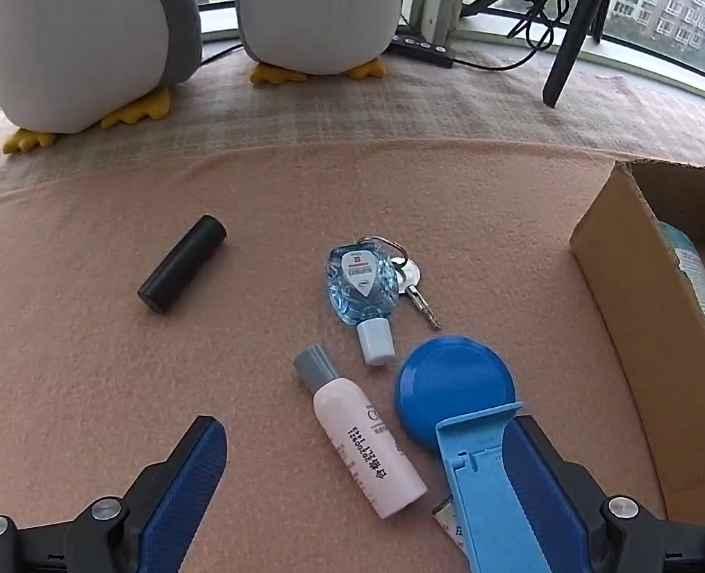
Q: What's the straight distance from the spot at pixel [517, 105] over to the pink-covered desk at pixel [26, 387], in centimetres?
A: Approximately 37.5 cm
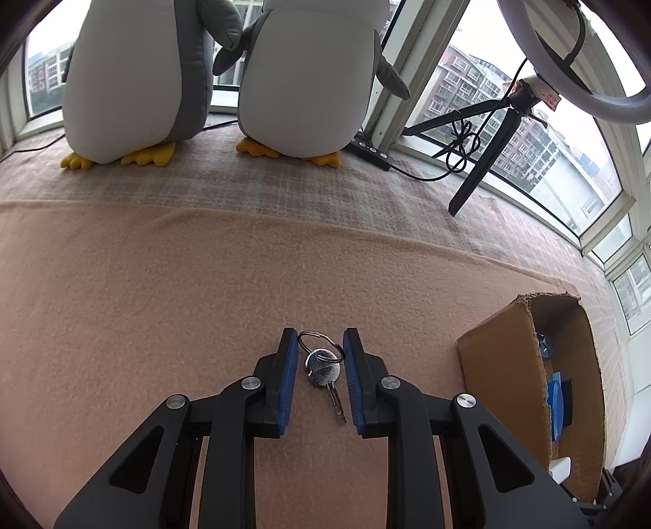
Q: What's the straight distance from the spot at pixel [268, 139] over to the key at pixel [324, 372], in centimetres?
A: Approximately 19.3 cm
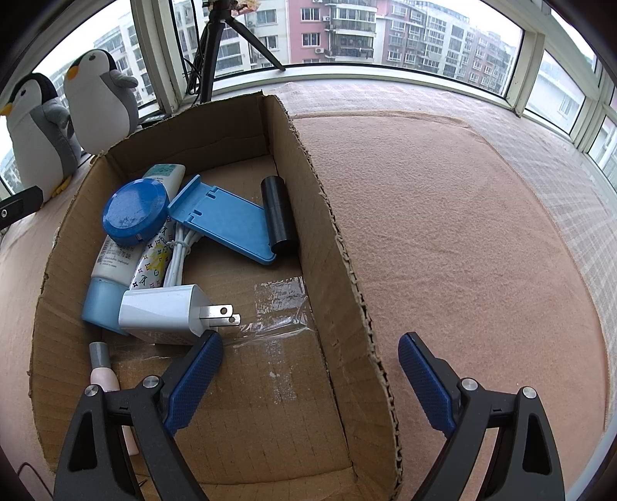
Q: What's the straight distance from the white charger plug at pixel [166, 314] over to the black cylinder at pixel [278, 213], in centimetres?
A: Approximately 8.2 cm
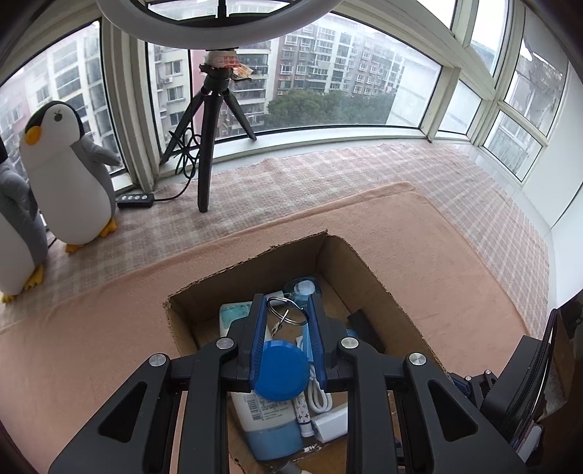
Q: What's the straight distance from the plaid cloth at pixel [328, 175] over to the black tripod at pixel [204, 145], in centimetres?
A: Approximately 22.2 cm
